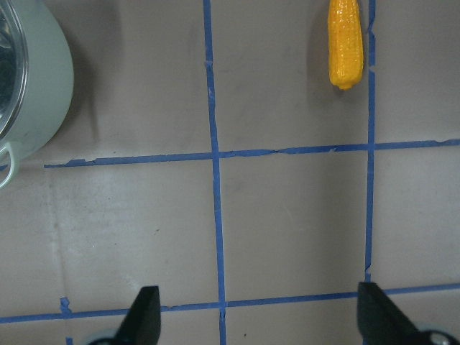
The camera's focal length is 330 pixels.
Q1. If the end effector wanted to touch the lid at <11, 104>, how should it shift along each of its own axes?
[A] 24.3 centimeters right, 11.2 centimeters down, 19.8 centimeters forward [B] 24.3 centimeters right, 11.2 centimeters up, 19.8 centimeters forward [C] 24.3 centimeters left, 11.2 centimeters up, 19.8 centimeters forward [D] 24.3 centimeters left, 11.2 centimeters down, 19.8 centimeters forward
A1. C

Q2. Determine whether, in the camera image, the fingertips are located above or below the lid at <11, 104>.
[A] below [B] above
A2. A

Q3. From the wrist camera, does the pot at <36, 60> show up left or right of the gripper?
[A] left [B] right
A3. A

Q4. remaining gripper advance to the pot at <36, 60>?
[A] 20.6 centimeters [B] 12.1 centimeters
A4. A

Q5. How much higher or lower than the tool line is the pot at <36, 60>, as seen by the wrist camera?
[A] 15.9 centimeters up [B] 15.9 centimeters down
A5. A

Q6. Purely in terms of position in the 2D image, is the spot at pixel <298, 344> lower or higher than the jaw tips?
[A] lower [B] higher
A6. A

